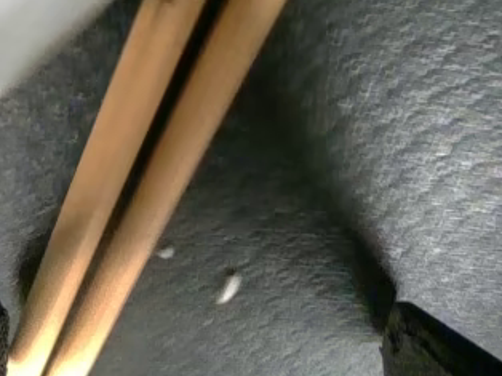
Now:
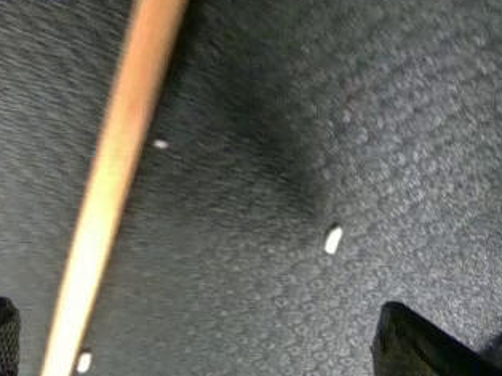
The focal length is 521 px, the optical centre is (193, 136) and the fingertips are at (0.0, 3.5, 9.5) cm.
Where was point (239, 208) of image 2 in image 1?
[270, 296]
